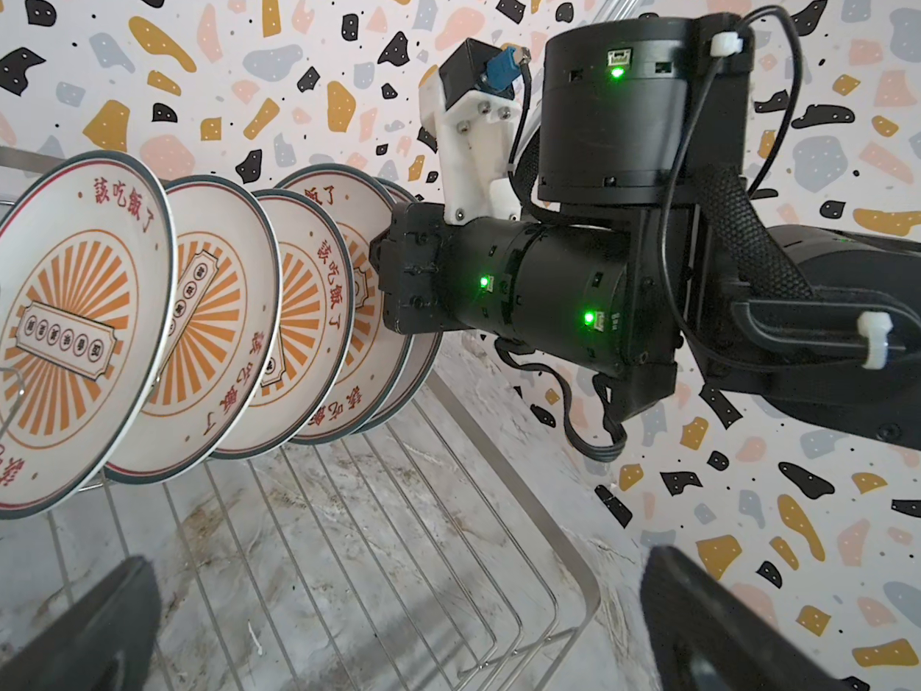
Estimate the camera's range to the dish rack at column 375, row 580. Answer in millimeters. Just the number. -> 366
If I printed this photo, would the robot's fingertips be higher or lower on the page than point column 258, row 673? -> higher
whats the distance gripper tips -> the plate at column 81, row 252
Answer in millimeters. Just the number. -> 264
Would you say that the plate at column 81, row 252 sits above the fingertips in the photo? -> yes
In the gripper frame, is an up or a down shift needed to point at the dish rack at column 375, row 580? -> down
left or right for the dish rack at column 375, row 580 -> left
